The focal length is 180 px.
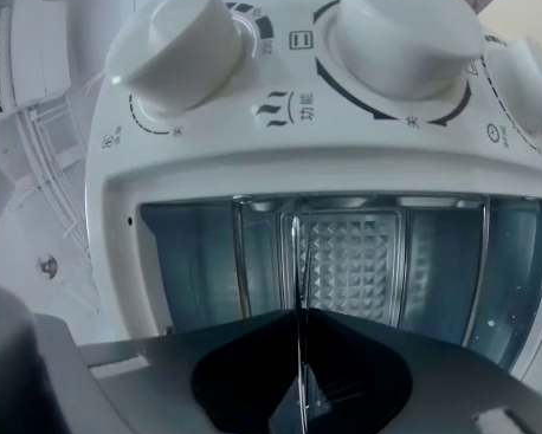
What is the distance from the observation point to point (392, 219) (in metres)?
0.245

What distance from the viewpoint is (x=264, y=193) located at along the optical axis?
64 millimetres

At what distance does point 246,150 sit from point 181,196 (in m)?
0.040

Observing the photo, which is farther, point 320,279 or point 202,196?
point 320,279

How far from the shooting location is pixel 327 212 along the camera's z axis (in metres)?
0.276

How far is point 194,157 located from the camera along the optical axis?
1.97 inches

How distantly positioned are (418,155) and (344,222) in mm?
249

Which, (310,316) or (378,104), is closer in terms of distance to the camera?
(378,104)

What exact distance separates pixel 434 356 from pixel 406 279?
10.14 inches

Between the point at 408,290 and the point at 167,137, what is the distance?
1.107 feet

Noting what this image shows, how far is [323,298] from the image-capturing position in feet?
0.933

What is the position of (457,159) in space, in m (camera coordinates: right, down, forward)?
(0.050, -0.017, 0.032)

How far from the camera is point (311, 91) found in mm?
38

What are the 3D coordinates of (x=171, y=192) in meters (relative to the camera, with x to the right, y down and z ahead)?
(-0.041, -0.010, 0.072)

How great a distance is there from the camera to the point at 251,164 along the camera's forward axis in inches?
1.96

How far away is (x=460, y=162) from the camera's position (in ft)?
0.106

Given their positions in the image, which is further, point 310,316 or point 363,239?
point 363,239

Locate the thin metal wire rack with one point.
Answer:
[296,259]
